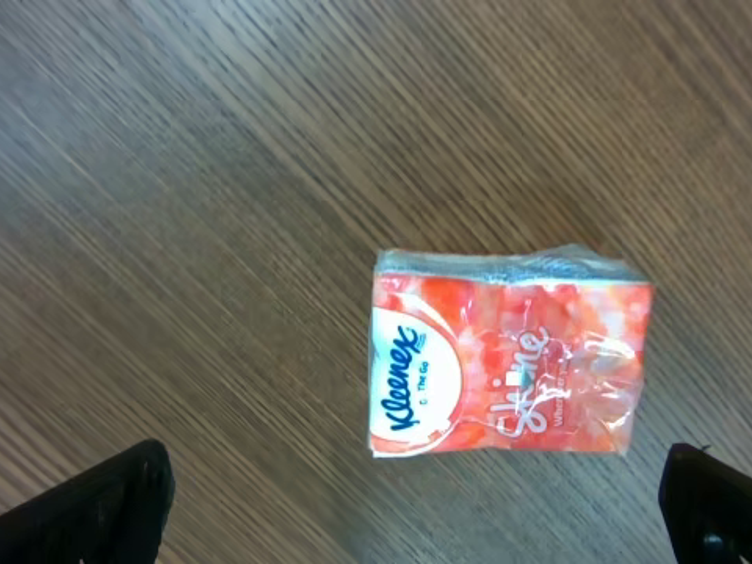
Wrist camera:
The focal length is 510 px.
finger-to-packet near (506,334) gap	4.4 cm.
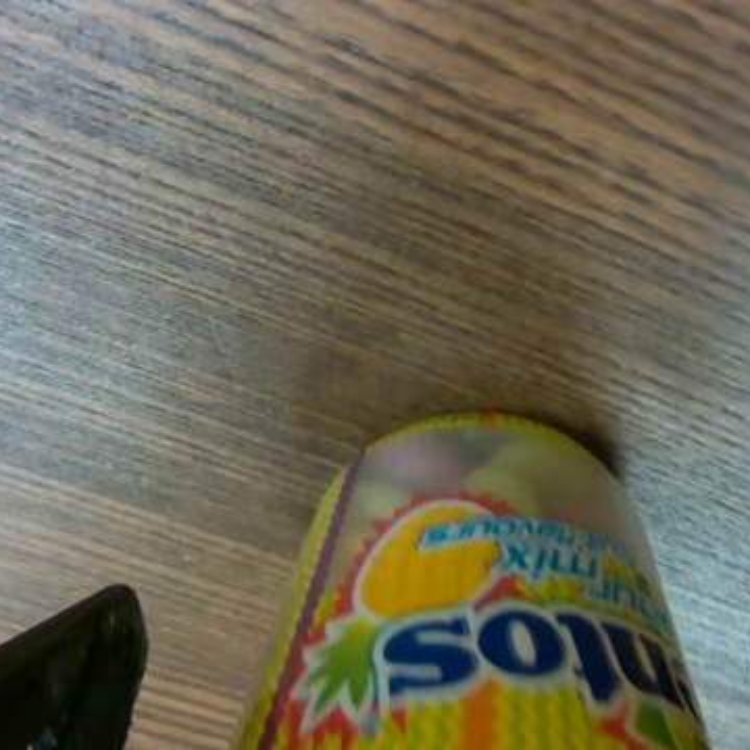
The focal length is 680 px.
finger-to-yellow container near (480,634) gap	2.6 cm.
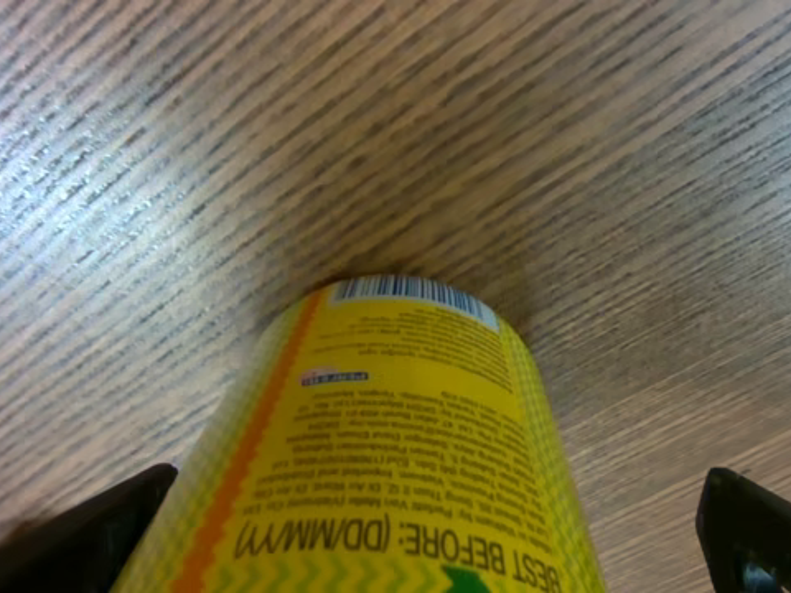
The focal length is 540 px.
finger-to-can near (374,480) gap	3.8 cm.
